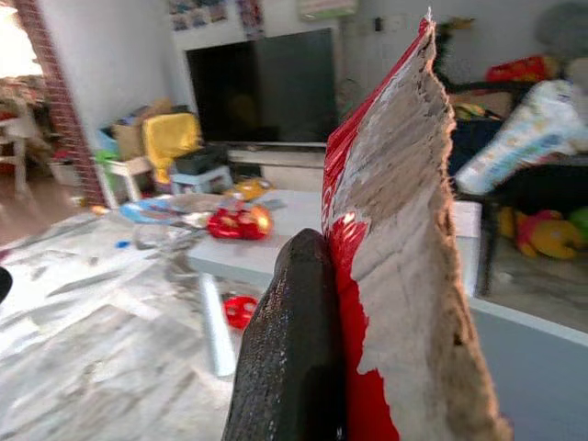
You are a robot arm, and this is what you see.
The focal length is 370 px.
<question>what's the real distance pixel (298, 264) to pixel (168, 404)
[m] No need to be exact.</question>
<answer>1.28</answer>
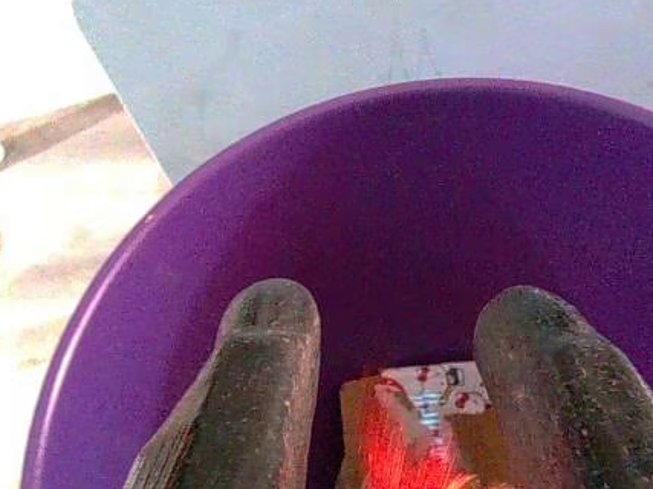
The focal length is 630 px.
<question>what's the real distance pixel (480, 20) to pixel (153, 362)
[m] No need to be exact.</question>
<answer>0.24</answer>
